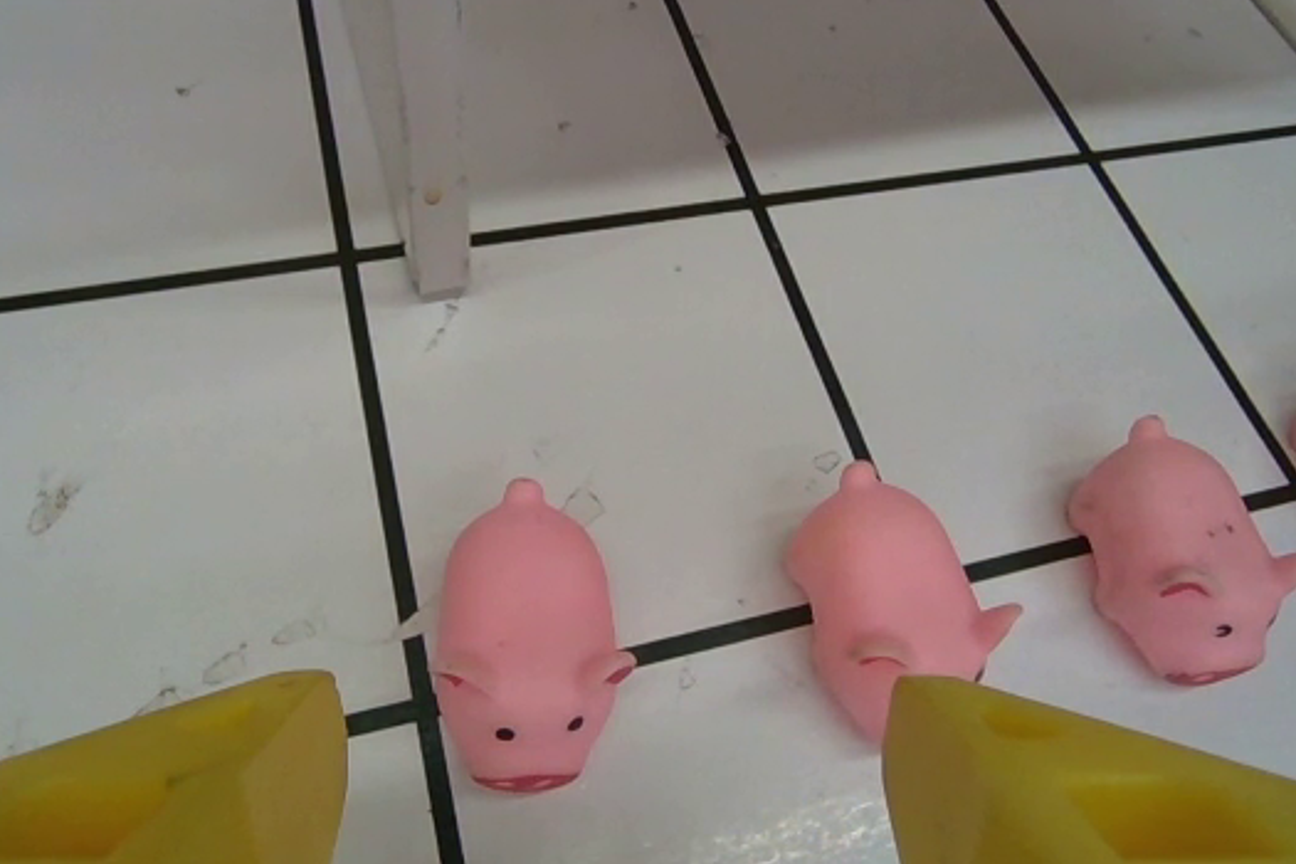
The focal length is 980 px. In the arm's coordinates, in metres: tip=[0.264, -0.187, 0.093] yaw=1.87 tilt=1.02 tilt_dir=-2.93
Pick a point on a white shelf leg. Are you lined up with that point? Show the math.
White shelf leg: pixel (420, 40)
Where the gripper would land, going straight down: (535, 825)
Error right in the image ≈ -0.029 m
Error up in the image ≈ 0.105 m
Image right, in the arm's axes = (cos(yaw), sin(yaw)) = (cos(1.87), sin(1.87)) = (-0.295, 0.956)
Image up, in the arm's axes = (-sin(yaw), cos(yaw)) = (-0.956, -0.295)
Move = error right · image right + error up · image up = -0.029 · (-0.295, 0.956) + 0.105 · (-0.956, -0.295) = (-0.092, -0.059) m
New position = tip + move = (0.264, -0.187) + (-0.092, -0.059) = (0.172, -0.246) m
Distance to move = √((-0.092)² + (-0.059)²) = 0.109 m
Lined up (within 0.02 m)? 0.109 ≥ 0.02, so no
